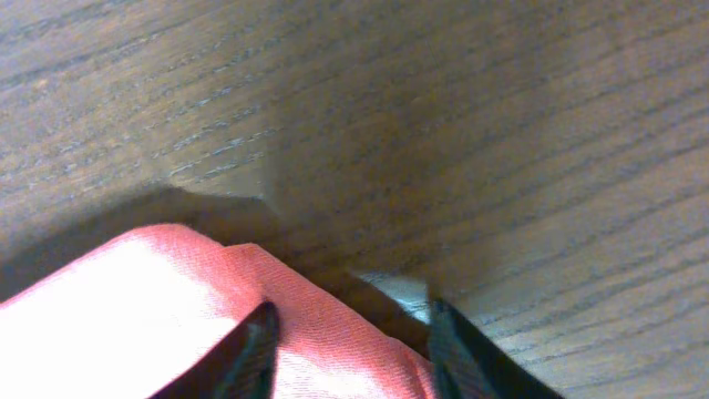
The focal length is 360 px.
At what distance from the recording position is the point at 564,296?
9.4 centimetres

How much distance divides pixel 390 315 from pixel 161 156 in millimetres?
76

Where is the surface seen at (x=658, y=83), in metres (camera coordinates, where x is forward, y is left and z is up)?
(0.081, -0.070, 0.026)

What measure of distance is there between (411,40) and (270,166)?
0.152 ft

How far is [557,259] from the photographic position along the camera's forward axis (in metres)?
0.092

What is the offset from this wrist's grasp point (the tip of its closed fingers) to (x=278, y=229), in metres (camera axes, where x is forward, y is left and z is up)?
(0.003, 0.019, 0.026)

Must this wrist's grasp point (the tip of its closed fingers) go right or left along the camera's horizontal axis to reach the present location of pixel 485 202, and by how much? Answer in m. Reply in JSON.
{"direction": "right", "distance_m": 0.034}

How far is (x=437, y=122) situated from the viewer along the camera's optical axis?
0.286 ft

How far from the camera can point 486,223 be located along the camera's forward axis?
92 mm

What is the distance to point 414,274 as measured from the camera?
0.317 ft

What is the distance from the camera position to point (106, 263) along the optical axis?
88 mm

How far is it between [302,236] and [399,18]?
0.194 feet

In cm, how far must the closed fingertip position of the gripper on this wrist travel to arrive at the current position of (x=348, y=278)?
1.3

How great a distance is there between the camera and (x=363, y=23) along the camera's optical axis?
0.084m

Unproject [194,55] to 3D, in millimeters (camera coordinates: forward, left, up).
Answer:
(89, 39, 35)

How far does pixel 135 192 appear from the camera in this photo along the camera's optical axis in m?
0.099

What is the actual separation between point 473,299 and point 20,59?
136 mm

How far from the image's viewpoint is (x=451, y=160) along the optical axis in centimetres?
8.9

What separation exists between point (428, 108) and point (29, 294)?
0.375ft

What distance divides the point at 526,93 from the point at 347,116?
0.043m

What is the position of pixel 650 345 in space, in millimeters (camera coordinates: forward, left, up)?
(95, -80, -39)
